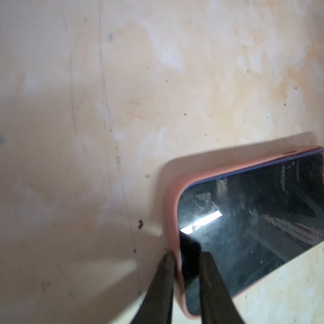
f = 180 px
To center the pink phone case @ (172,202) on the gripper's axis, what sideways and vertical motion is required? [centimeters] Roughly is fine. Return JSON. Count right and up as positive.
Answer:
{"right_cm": -1, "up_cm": 3}
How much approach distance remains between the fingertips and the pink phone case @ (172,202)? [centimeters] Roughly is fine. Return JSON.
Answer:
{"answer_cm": 1}
